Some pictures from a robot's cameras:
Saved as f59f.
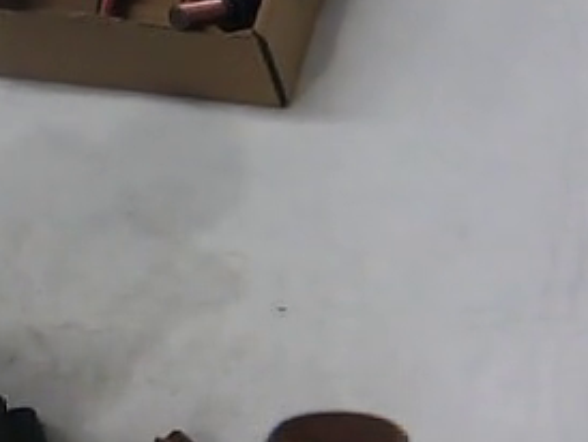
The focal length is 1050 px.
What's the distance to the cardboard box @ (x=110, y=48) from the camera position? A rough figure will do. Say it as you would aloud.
Eighteen inches.
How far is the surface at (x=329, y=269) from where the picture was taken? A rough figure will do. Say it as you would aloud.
Sixteen inches.
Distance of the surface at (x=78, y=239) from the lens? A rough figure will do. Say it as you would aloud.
Eighteen inches.
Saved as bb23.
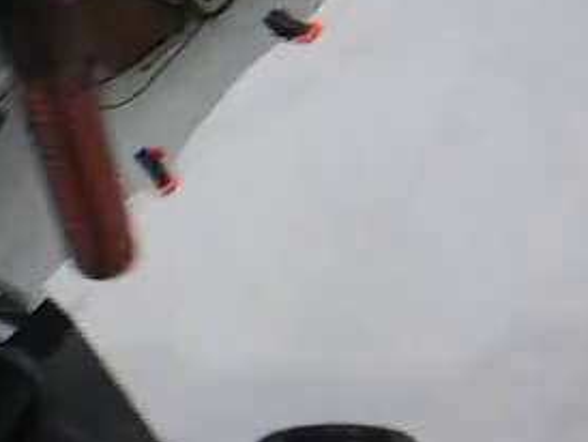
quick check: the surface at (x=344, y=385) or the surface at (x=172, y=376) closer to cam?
The surface at (x=344, y=385).
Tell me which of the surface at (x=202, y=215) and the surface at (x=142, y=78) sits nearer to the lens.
The surface at (x=202, y=215).
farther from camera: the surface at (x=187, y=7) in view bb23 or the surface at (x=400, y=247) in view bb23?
The surface at (x=187, y=7) in view bb23.
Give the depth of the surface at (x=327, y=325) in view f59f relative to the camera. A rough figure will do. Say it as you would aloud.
Sixteen inches.
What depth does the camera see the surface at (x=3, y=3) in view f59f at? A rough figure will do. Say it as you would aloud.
Twenty inches.
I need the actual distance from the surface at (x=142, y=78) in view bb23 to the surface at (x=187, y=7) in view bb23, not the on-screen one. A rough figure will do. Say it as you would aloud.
Nine inches.
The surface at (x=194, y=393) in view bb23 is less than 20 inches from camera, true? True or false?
False.
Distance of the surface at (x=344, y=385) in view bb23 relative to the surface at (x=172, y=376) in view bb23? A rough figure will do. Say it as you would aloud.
Six inches.
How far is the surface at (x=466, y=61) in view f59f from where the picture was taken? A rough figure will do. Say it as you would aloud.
Eighteen inches.
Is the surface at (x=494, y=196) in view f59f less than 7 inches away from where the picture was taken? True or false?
False.
